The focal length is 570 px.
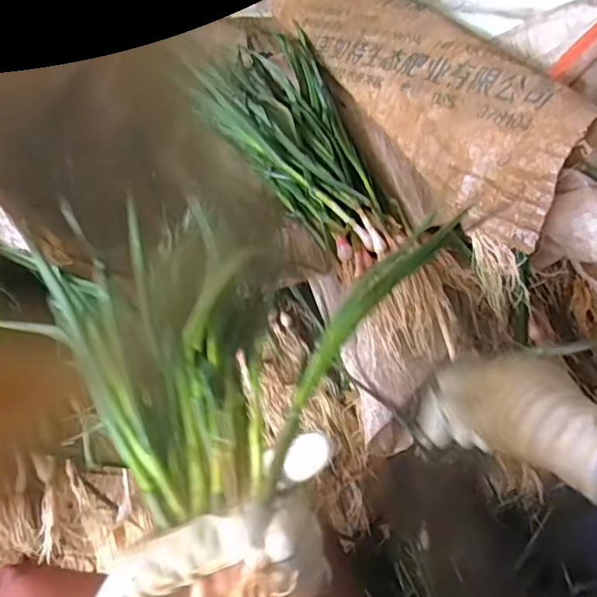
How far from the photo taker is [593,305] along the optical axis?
0.541 meters

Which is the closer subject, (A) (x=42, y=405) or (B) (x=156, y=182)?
(A) (x=42, y=405)

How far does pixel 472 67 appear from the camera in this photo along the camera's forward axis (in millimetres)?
499

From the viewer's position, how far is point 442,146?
50.0 cm

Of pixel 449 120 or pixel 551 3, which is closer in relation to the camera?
pixel 449 120

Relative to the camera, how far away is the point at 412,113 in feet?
1.725

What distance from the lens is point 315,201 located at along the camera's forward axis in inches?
20.98

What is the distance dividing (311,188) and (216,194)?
11.3cm

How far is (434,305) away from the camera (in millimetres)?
484

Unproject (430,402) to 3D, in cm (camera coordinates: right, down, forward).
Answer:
(10.5, 8.3, 45.7)

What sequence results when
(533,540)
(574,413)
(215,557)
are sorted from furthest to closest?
(533,540), (574,413), (215,557)

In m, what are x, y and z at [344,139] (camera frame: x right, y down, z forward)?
(0.044, -0.152, 0.546)

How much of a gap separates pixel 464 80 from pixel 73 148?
0.388 m

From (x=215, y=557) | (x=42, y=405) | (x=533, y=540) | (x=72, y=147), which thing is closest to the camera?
(x=215, y=557)

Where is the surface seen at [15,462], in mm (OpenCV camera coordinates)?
(-234, 135, 474)

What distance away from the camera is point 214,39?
0.758 meters

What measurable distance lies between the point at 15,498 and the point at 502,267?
0.451 metres

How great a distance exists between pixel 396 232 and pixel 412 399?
14.6cm

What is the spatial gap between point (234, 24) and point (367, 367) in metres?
0.549

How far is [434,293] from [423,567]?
1.042 ft

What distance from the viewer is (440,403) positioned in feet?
1.480

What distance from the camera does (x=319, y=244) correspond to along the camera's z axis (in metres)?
0.534

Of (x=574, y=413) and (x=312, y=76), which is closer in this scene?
(x=574, y=413)
